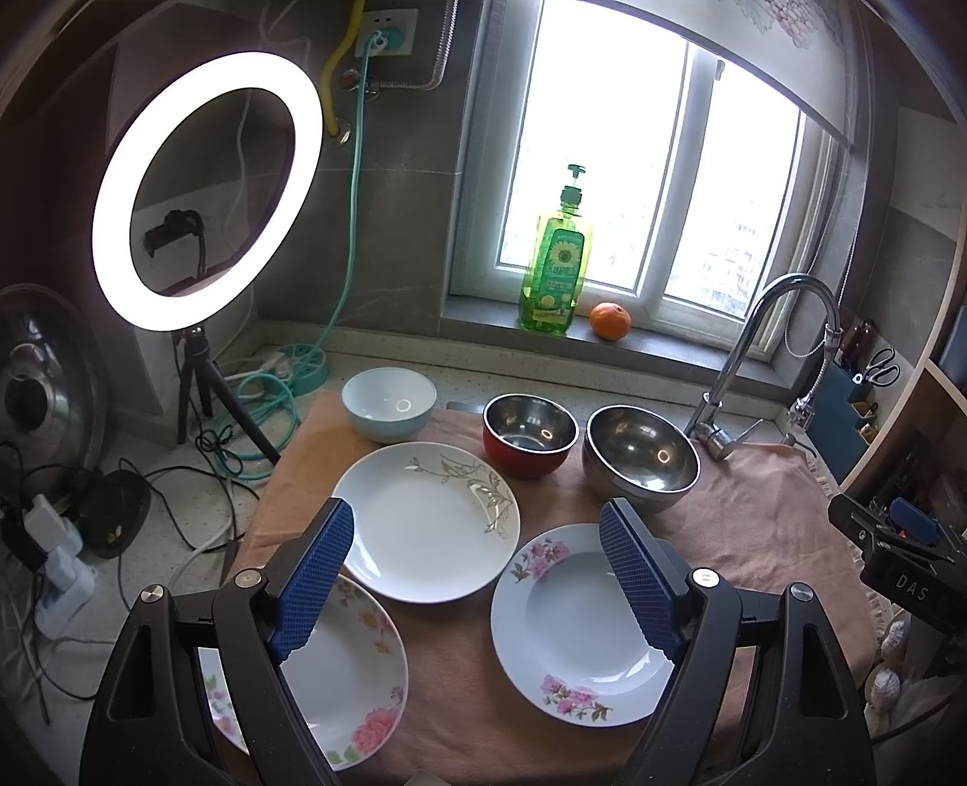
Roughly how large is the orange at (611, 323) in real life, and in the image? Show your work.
True size ≈ 7.1 cm
Opposite edges: (601, 303), (619, 339)
Size in pixels = √((619 − 601)² + (339 − 303)²) = 40 px
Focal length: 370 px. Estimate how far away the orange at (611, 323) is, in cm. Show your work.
Distance = focal length × true size / size in pixels = 370 × 7.1 / 40 = 65.7 cm
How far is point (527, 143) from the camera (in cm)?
54.6
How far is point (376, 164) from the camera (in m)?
0.45
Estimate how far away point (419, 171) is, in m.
0.46
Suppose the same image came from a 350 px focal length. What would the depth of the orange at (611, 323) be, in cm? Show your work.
Distance = focal length × true size / size in pixels = 350 × 7.1 / 40 = 62.1 cm
